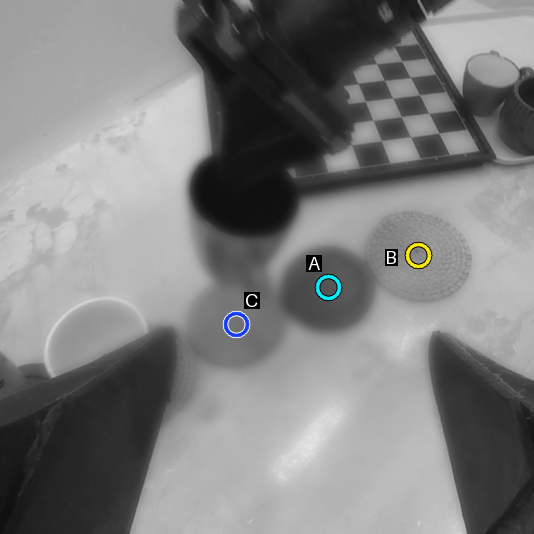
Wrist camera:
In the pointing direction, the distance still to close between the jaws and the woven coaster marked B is 223 millimetres.
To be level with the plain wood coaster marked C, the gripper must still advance 148 millimetres.
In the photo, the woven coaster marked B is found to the right of the gripper.
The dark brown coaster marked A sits 270 millimetres from the gripper's fingertips.
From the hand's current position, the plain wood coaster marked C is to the left.
